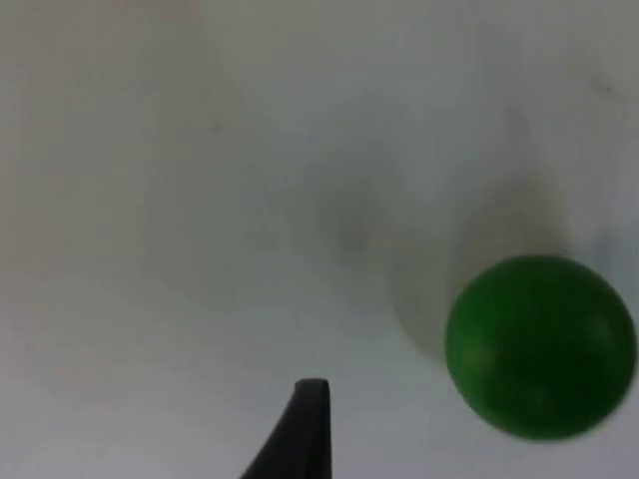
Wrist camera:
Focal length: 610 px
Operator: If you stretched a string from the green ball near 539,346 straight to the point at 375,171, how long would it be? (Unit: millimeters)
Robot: 61 millimetres
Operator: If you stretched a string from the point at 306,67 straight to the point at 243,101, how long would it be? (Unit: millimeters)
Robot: 18 millimetres
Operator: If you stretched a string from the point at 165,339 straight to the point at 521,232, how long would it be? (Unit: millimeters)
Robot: 102 millimetres
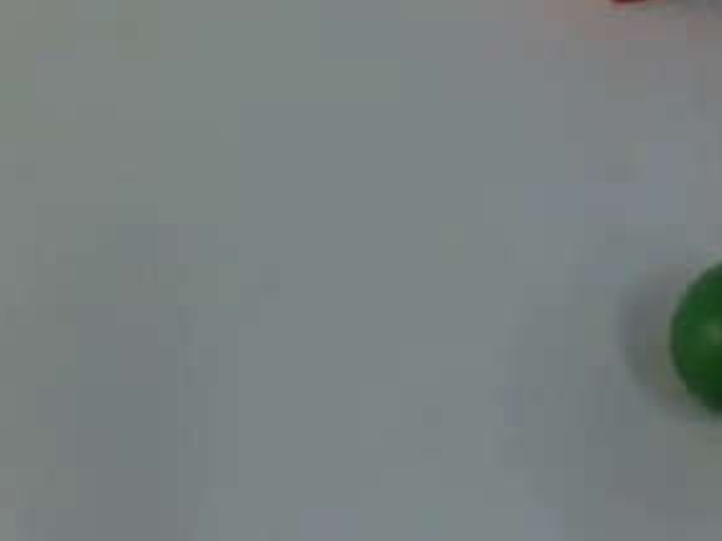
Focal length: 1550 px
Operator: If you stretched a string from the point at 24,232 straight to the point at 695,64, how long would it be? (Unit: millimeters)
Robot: 201 millimetres
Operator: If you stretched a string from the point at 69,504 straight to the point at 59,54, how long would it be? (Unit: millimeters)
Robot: 132 millimetres
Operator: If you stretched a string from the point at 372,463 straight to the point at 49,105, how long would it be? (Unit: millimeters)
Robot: 135 millimetres
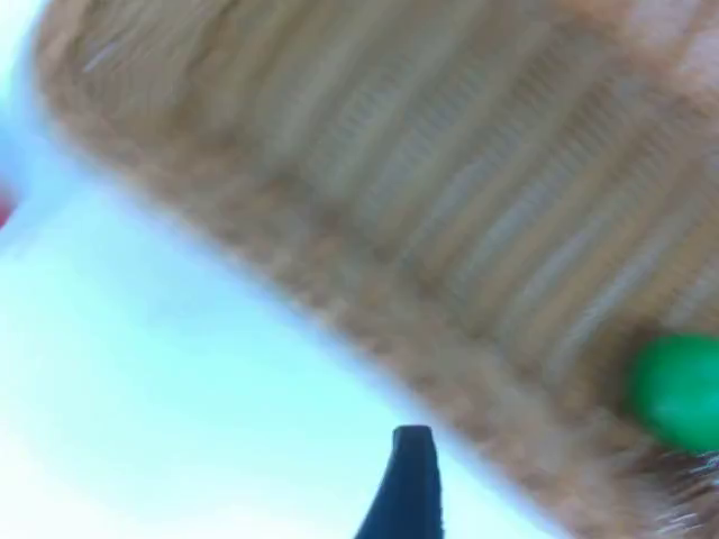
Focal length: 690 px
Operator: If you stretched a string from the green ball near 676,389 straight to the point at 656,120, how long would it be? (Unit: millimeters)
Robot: 105 millimetres
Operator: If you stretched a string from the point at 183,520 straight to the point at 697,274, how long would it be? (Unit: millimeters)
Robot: 229 millimetres
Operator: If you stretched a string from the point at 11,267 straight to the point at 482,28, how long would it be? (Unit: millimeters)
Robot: 213 millimetres
